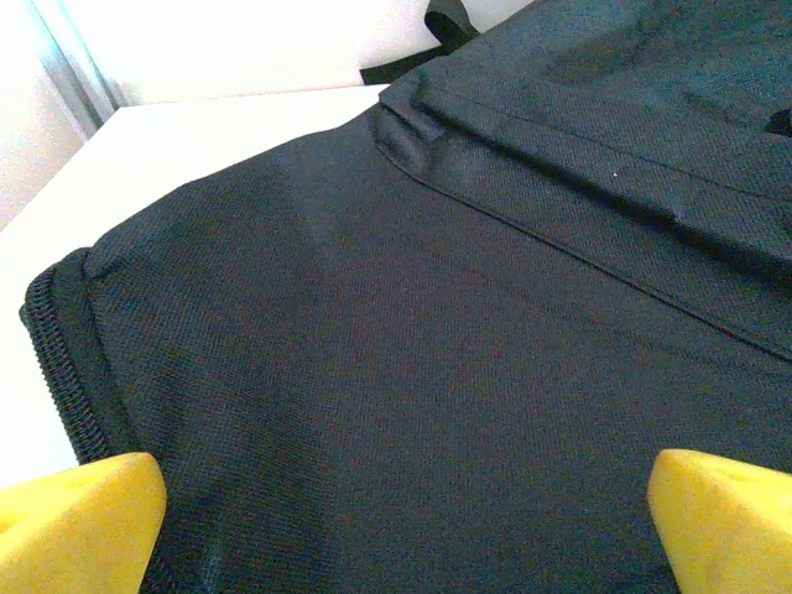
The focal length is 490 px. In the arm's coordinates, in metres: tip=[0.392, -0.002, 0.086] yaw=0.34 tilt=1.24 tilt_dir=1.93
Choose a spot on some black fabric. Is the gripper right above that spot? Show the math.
Black fabric: at (405, 347)
Going straight down, the gripper lands at: (421, 565)
Offset right in the image ≈ -0.003 m
Offset up in the image ≈ 0.072 m
Image right, in the arm's axes = (cos(yaw), sin(yaw)) = (cos(0.34), sin(0.34)) = (0.943, 0.333)
Image up, in the arm's axes = (-sin(yaw), cos(yaw)) = (-0.333, 0.943)
Move = offset right · image right + offset up · image up = -0.003 · (0.943, 0.333) + 0.072 · (-0.333, 0.943) = (-0.027, 0.067) m
Target = tip + move = (0.392, -0.002) + (-0.027, 0.067) = (0.365, 0.065) m
Distance to move = √((-0.027)² + 0.067²) = 0.072 m
Lined up (within 0.02 m)? 0.072 ≥ 0.02, so no
